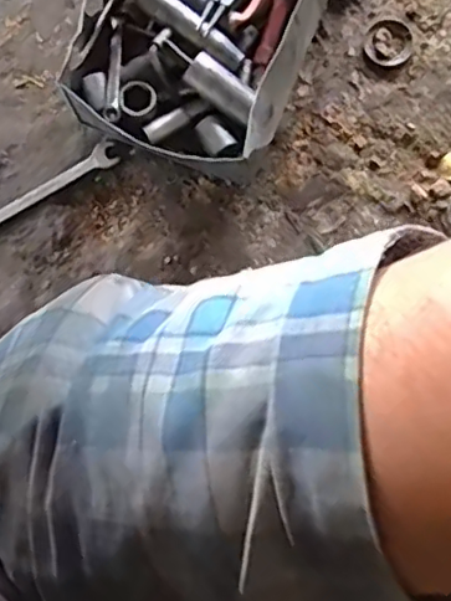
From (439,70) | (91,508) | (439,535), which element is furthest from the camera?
(439,70)

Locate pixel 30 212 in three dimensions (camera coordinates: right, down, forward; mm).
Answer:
(-204, -93, 737)

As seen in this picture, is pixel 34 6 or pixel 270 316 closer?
pixel 270 316

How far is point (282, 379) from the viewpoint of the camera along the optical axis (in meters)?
0.226

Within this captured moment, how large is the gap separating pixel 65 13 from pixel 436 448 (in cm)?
71.4

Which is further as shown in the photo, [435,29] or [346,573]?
[435,29]

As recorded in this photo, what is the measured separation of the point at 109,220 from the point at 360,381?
57.1 centimetres

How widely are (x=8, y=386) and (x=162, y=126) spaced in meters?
0.442

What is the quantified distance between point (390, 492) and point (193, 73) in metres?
0.564

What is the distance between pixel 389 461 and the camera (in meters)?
0.203

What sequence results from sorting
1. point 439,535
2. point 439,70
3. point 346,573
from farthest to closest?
point 439,70 > point 346,573 > point 439,535

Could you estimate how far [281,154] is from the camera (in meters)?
0.736

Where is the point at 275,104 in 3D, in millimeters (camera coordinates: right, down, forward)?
(49, -193, 678)

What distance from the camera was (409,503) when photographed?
20.1 cm

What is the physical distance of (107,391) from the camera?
277 mm

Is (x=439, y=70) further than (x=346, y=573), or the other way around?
(x=439, y=70)

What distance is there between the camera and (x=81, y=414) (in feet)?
0.922

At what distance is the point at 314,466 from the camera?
215mm

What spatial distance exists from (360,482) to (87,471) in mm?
118

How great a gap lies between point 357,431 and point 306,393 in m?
0.021

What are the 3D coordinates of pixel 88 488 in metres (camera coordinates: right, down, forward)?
(-0.053, 0.073, 0.278)

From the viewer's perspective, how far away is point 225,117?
71.4 centimetres

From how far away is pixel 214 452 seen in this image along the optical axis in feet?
0.785
